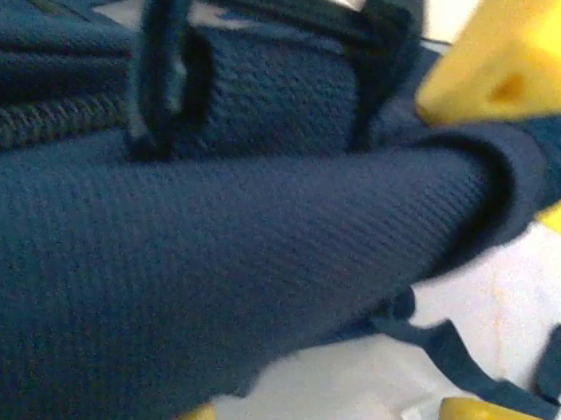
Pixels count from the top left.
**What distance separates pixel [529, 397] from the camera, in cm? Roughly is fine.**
31

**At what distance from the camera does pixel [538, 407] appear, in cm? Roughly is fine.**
31

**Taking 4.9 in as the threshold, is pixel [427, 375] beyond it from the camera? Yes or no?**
Yes

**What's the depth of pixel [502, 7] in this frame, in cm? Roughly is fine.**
9

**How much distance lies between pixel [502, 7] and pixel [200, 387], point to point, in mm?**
80

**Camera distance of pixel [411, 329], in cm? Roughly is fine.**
31

